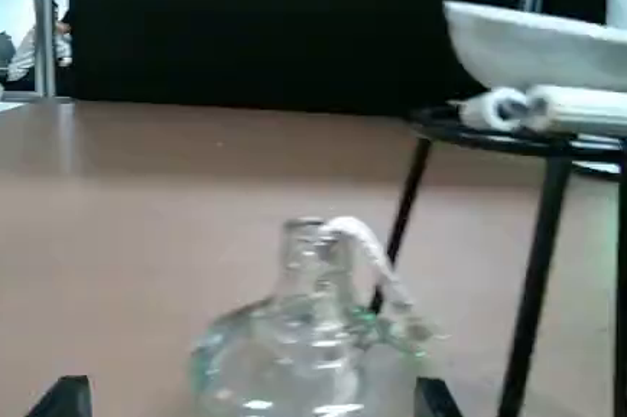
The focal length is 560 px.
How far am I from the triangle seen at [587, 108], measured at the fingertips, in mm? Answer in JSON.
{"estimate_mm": 111}

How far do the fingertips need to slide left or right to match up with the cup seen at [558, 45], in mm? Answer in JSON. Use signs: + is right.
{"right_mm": 73}

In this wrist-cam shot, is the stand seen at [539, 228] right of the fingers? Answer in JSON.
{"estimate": true}

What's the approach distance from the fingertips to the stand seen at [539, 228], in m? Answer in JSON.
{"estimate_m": 0.006}

